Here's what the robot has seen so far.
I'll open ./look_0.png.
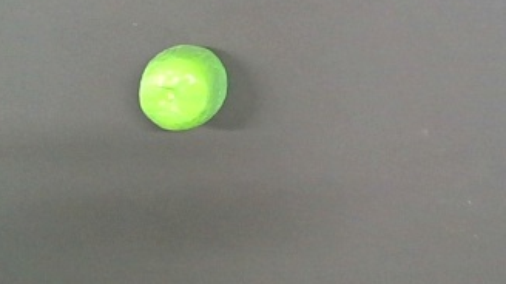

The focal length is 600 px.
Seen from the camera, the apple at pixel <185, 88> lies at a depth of 502 mm.
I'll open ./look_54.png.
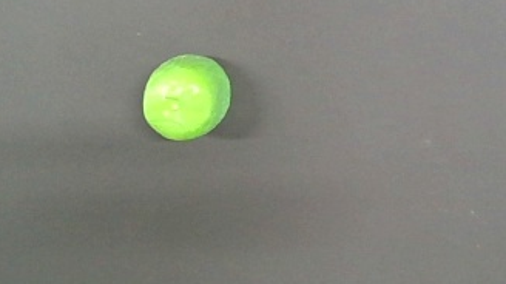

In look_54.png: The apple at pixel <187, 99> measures 77 mm across.
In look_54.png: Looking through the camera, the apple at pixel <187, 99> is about 503 mm away.
